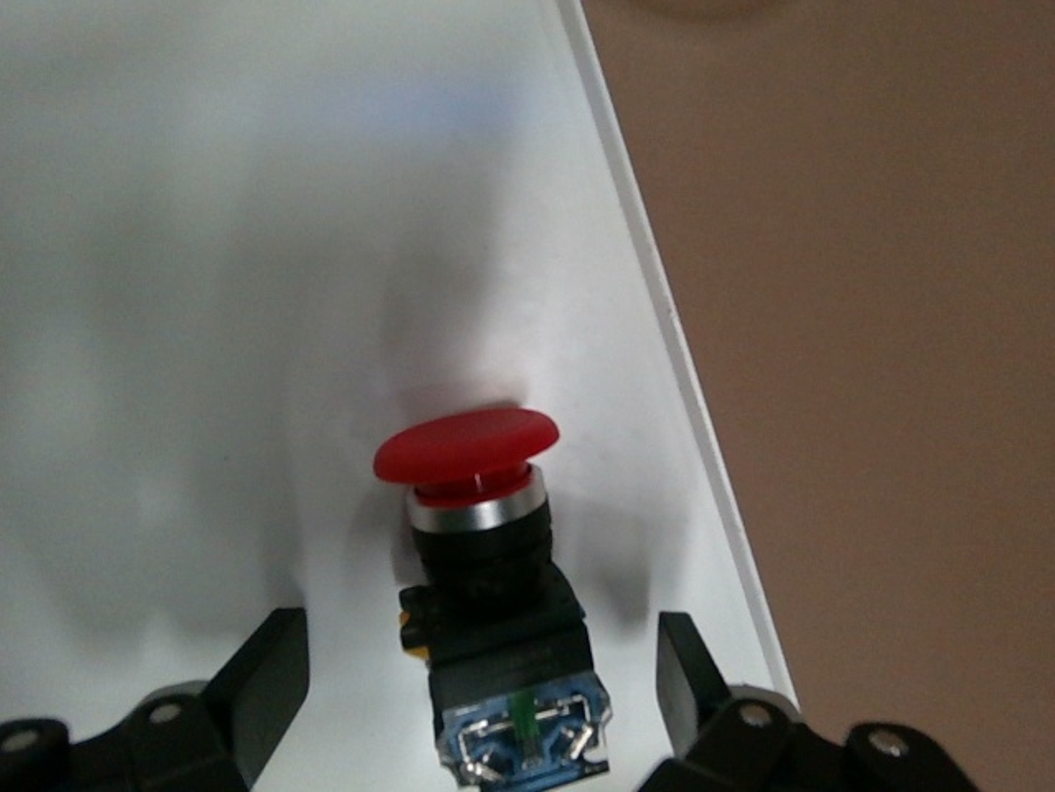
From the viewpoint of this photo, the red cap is 13 centimeters away.
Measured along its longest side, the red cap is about 4 centimeters.
